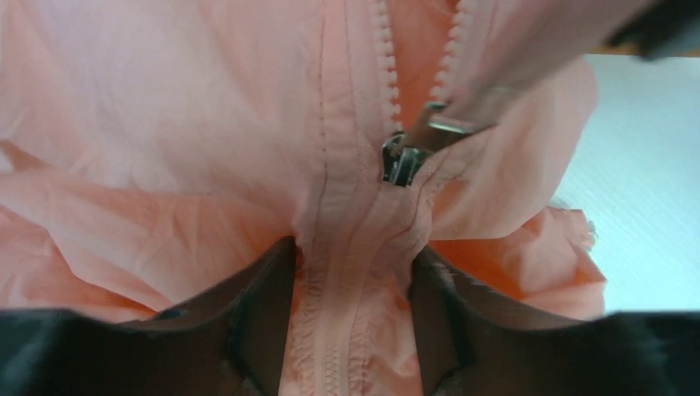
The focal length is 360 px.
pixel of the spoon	No spoon visible
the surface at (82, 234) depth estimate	137 mm
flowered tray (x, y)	Not in frame
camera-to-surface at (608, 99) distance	217 mm
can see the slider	Yes
